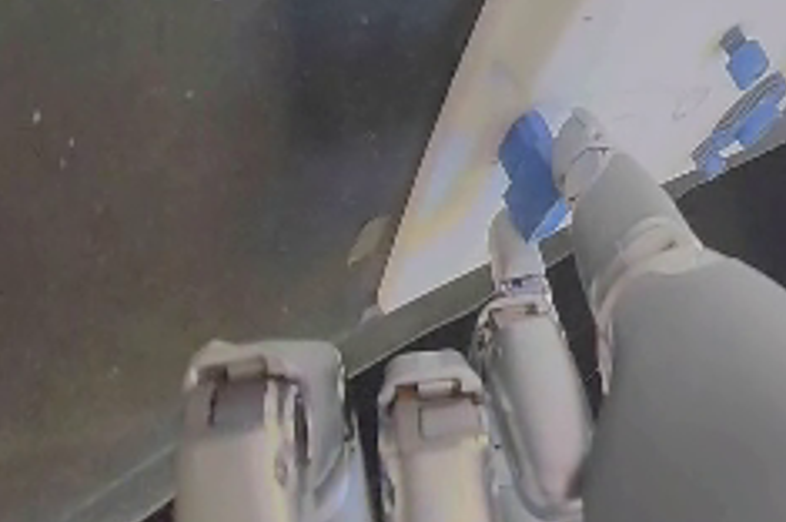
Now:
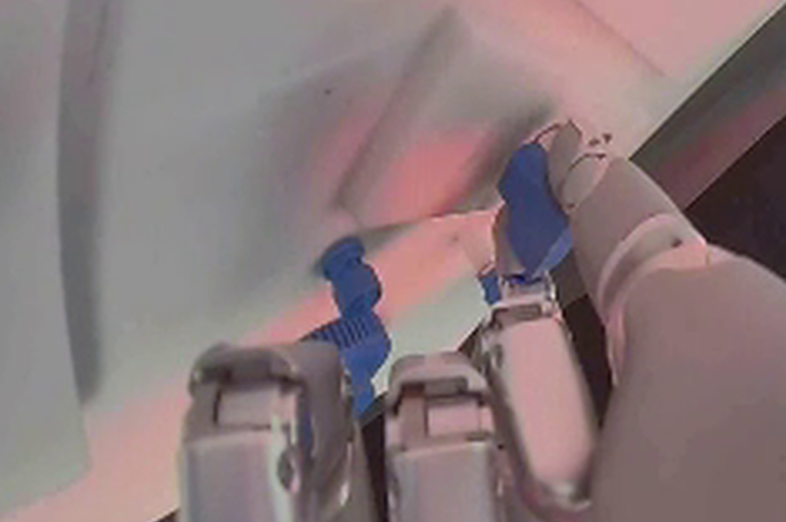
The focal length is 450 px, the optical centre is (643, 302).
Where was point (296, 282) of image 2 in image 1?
out of view
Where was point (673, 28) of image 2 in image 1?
out of view
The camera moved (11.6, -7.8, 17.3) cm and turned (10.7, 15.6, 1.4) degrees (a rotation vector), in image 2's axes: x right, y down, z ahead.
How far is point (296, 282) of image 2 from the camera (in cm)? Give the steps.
Match in image 1: out of view, so can't triangulate
Depth ≈ 10.5 cm
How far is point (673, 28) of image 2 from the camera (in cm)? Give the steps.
Match in image 1: out of view, so can't triangulate
Depth ≈ 13.7 cm
